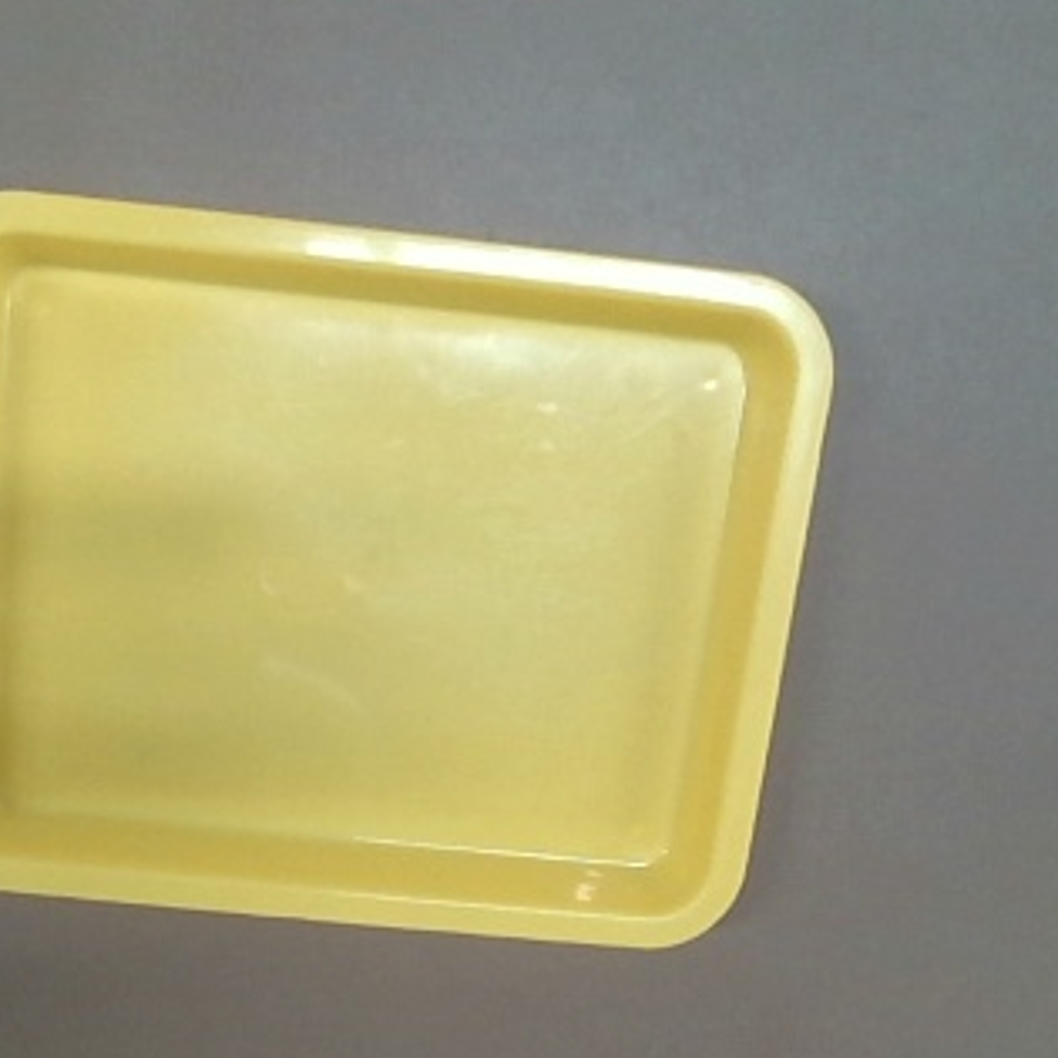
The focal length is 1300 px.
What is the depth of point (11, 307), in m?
0.492
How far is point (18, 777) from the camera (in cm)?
53.4
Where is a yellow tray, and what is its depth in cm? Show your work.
Location: (357, 562)
Opposite edges: (313, 918), (385, 233)
Size in pixels = √((385 − 313)² + (918 − 233)²) = 689 px
Actual size ≈ 26.6 cm
Depth = focal length × actual size ÷ size in pixels = 1300 × 26.6 ÷ 689 = 50.2 cm
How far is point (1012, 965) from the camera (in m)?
0.559
